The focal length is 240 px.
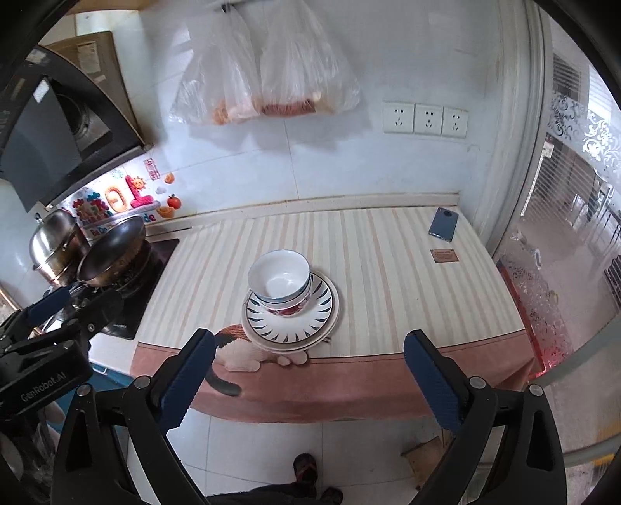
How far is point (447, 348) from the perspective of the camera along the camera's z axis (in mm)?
404

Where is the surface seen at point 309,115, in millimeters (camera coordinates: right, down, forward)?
(-1, -384, 542)

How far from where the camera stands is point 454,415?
0.192 ft

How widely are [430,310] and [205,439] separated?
1231 millimetres

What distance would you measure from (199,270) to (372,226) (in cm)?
51.9

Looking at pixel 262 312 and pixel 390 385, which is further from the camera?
pixel 262 312

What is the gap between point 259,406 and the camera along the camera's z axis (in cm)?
42.3

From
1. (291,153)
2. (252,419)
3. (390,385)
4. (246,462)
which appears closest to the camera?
(390,385)

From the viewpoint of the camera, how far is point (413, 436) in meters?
0.831

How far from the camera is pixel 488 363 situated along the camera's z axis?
35.6 centimetres

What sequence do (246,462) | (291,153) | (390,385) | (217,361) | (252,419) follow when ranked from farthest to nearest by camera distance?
(246,462) → (291,153) → (252,419) → (217,361) → (390,385)

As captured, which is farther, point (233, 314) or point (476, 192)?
point (476, 192)

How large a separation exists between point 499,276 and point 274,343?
59.1 centimetres

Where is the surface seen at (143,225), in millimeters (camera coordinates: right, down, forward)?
(-517, -119, 611)

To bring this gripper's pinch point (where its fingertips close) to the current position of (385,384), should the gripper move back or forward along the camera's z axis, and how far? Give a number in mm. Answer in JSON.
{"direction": "forward", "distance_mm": 253}

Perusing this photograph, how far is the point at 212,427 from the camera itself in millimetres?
960

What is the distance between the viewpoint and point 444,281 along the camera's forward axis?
516 millimetres

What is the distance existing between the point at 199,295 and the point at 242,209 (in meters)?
0.328

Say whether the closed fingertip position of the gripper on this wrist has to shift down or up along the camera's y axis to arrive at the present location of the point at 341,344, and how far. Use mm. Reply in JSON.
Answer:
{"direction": "down", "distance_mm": 123}

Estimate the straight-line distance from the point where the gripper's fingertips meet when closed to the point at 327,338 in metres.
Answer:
0.354

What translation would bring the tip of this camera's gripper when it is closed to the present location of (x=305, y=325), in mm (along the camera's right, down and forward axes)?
(-10, 86, 332)

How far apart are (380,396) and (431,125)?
2.237ft

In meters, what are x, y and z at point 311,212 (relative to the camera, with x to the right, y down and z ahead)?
(0.007, -0.162, 0.759)

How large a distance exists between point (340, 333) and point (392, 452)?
0.865 meters

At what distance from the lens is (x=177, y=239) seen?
773mm

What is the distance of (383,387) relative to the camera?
1.240 ft

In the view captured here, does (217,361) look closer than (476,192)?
Yes
